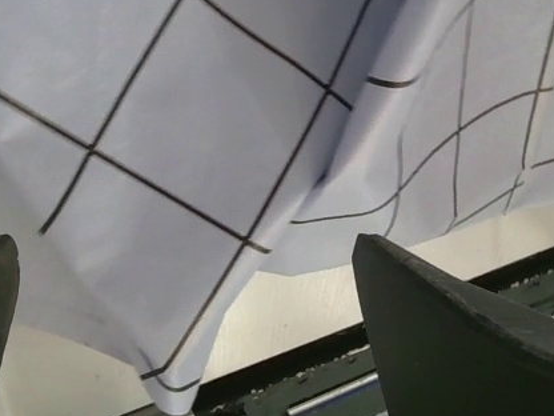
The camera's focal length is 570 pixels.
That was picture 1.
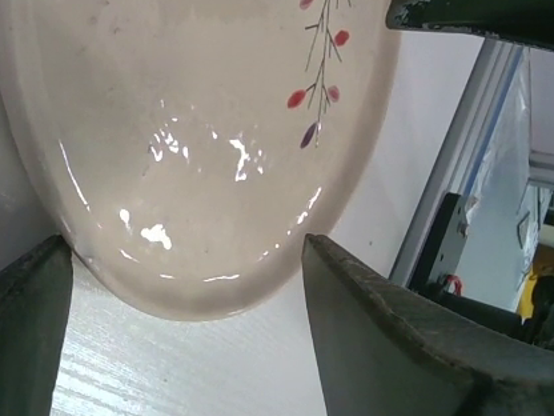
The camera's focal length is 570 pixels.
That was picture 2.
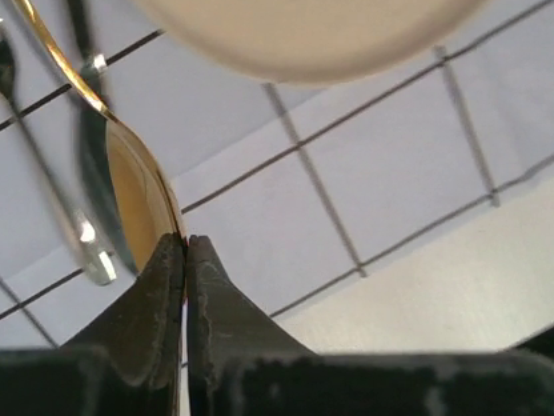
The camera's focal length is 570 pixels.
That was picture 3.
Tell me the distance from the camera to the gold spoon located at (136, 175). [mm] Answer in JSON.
{"answer_mm": 142}

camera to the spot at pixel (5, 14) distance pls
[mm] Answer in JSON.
{"answer_mm": 226}

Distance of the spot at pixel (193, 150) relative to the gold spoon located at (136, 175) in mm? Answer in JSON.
{"answer_mm": 134}

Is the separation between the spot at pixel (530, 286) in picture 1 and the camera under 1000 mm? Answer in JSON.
{"answer": true}

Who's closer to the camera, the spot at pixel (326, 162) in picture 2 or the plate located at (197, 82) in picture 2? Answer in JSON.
{"answer": "plate located at (197, 82) in picture 2"}

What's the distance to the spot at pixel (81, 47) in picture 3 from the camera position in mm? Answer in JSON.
{"answer_mm": 240}

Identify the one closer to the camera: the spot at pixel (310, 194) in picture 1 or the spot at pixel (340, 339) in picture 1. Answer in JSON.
{"answer": "spot at pixel (310, 194) in picture 1"}

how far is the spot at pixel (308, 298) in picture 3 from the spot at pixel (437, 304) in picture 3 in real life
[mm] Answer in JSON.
{"answer_mm": 81}

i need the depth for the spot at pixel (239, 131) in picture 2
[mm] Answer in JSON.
{"answer_mm": 192}

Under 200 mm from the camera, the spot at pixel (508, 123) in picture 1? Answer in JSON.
{"answer": false}

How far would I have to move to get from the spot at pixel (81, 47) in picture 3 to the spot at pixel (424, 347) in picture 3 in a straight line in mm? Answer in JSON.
{"answer_mm": 265}

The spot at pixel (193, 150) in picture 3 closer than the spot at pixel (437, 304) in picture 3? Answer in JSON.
{"answer": true}

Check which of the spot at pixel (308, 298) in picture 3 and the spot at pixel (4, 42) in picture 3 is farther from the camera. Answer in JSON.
{"answer": "spot at pixel (308, 298) in picture 3"}

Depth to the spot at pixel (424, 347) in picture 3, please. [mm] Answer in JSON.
{"answer_mm": 368}

